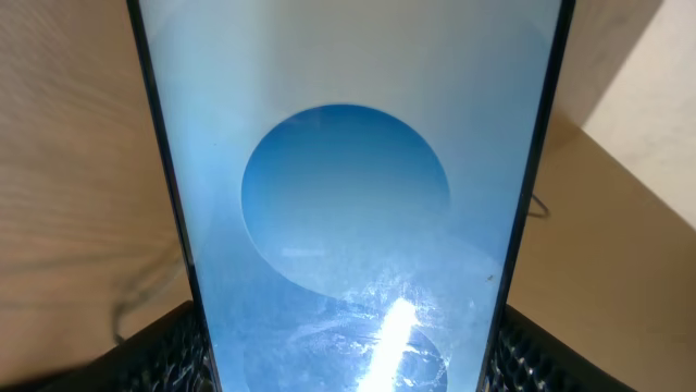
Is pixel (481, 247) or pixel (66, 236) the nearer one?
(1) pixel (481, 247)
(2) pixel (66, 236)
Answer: 1
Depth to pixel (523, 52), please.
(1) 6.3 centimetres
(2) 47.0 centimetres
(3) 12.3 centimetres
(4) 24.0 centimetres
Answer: 1
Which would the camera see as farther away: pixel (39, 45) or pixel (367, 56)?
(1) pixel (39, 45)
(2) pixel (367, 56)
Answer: 1
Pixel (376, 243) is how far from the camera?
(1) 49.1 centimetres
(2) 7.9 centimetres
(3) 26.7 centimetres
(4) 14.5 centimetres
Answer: 2
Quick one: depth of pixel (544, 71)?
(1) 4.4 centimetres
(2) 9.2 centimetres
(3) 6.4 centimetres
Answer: 3
